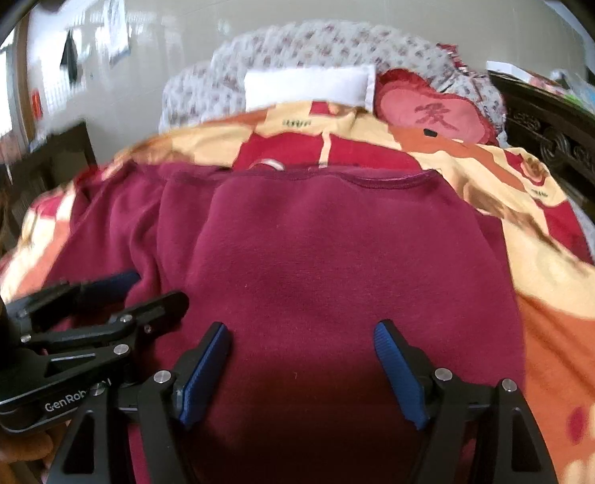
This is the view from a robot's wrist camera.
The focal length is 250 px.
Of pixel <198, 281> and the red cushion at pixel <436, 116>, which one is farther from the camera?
the red cushion at pixel <436, 116>
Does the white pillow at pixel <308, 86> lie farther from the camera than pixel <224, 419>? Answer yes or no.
yes
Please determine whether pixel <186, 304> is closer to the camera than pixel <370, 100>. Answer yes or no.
yes
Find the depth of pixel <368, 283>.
around 0.119 m
